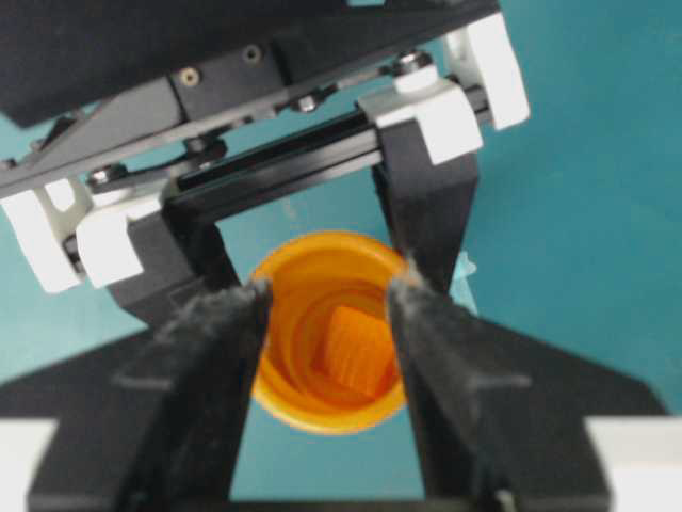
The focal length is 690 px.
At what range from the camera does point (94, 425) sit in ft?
0.262

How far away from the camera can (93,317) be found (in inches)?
13.71

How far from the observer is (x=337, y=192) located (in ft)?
1.135

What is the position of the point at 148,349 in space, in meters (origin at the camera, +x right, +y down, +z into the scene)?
(-0.028, 0.012, 0.104)

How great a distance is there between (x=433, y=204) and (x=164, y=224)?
0.278 feet

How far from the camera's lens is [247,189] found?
8.89 inches

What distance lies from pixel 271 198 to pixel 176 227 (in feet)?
0.106

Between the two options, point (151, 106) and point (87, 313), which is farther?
point (87, 313)

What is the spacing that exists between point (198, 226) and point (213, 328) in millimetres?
122

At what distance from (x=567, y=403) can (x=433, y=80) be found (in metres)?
0.156

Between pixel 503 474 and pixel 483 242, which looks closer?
pixel 503 474

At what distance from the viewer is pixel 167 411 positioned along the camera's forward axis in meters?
0.090

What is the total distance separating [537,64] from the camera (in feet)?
1.136

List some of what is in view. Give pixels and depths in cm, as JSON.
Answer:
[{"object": "block", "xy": [357, 353], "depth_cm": 21.9}]

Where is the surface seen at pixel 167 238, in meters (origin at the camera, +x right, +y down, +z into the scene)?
(-0.054, -0.009, 0.219)

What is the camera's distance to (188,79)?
18.6cm

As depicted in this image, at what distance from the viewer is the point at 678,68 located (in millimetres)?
335

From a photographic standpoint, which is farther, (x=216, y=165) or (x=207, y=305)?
(x=216, y=165)
